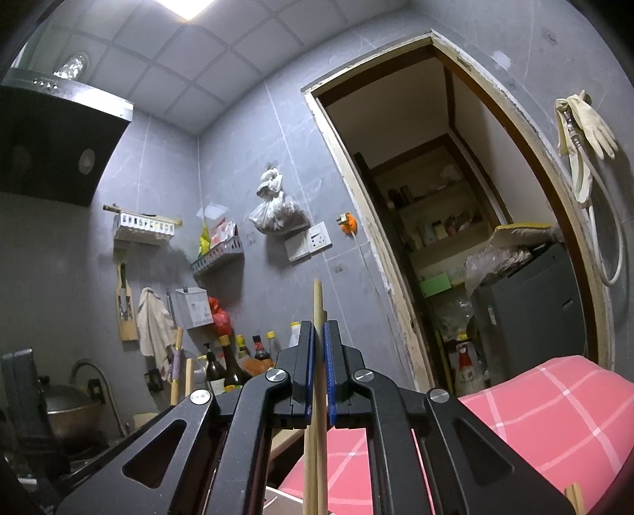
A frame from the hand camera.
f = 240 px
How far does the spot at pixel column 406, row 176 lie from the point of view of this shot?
about 197.6 cm
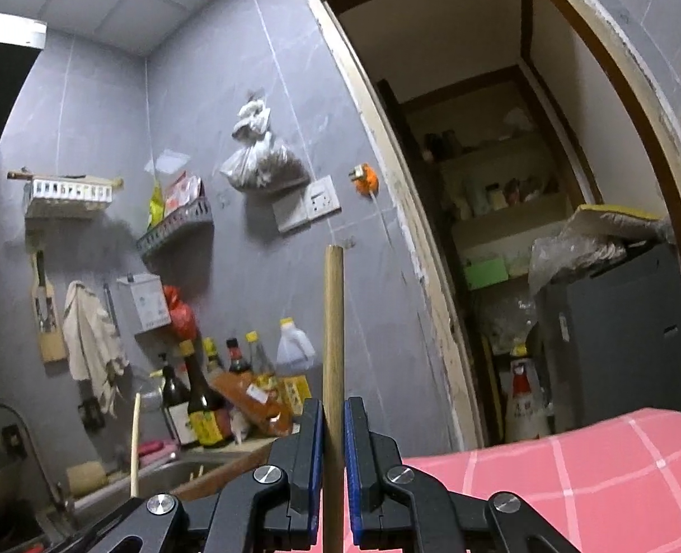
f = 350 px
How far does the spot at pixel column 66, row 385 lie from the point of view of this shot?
about 60.4 cm
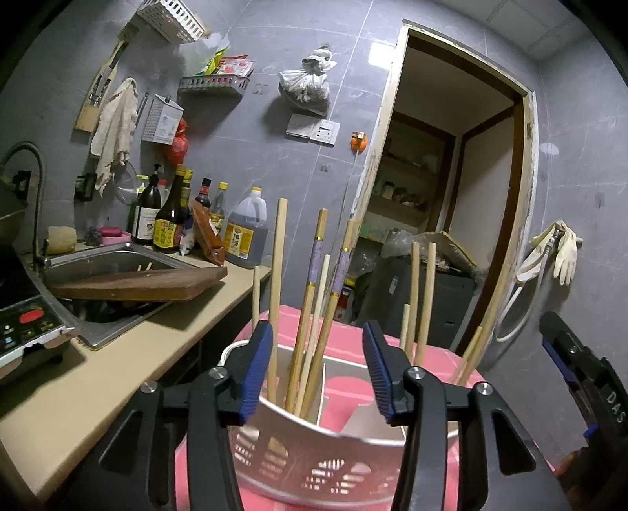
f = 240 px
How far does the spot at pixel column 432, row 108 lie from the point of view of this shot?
about 162.6 cm
